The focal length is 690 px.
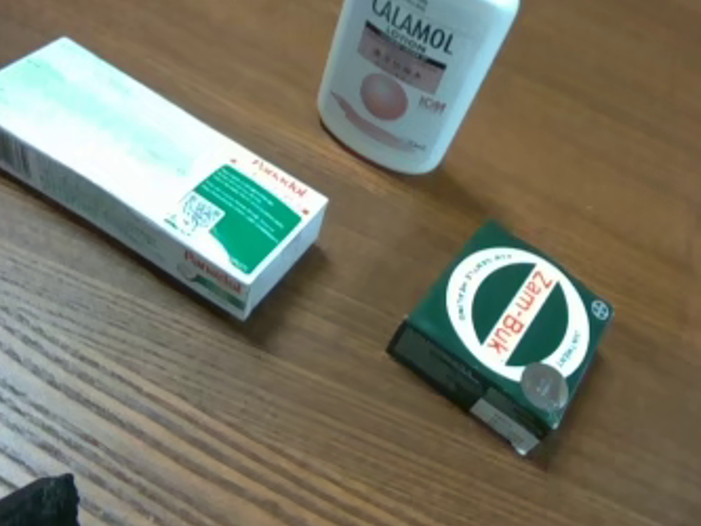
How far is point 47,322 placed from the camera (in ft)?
0.742

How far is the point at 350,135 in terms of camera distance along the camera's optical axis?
0.302 meters

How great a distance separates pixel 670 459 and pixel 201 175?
0.668 feet

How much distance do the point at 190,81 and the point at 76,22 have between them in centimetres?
5.7

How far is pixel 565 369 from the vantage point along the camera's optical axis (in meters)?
0.233

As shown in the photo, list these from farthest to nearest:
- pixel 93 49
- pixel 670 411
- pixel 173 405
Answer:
pixel 93 49 > pixel 670 411 > pixel 173 405

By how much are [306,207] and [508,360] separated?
8.9cm

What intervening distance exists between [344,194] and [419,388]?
0.301 ft

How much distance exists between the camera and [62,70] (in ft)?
0.845

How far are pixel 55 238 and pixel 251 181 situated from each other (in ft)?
0.228

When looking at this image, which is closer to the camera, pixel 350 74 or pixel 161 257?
pixel 161 257

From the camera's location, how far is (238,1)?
0.354 metres

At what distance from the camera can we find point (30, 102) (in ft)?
0.801

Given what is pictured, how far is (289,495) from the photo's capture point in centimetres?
21.1

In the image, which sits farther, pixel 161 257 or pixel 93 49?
pixel 93 49

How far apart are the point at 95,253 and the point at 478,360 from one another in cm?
13.7

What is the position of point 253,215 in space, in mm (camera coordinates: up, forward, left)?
(16, 236, 32)

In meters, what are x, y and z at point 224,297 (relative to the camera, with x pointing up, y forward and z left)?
(-0.012, 0.233, 0.042)

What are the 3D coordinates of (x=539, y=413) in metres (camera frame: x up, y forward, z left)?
(-0.050, 0.222, -0.063)

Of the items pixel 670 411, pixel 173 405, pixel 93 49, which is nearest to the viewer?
pixel 173 405

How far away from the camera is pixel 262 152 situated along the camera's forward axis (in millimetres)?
295

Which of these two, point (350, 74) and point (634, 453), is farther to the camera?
point (350, 74)

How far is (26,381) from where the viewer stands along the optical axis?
21.3 centimetres
